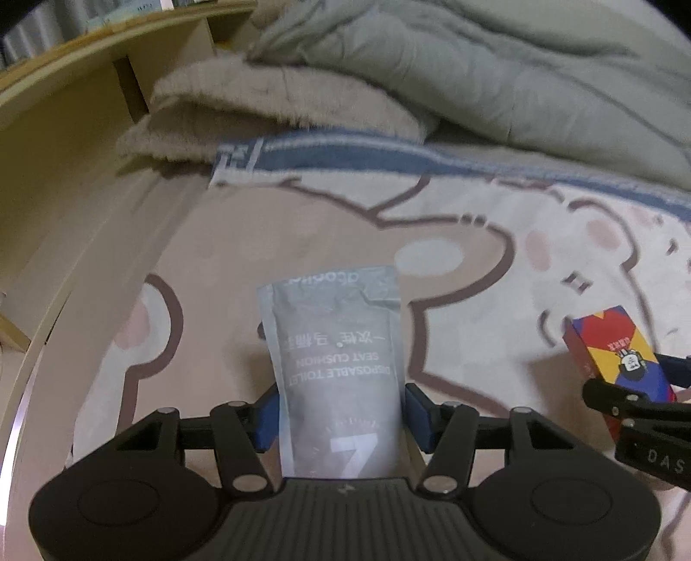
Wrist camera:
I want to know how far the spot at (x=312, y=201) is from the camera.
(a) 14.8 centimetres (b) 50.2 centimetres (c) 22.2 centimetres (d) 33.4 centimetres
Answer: d
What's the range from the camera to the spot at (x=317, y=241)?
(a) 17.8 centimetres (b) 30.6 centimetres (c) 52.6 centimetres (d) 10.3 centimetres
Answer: b
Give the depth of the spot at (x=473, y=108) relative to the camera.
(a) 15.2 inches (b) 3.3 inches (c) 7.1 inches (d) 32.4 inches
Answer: a
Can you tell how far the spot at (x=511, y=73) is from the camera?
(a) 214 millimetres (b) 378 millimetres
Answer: b
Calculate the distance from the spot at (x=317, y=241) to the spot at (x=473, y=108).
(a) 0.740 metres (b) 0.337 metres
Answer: b
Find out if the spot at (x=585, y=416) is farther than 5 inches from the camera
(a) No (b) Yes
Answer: b
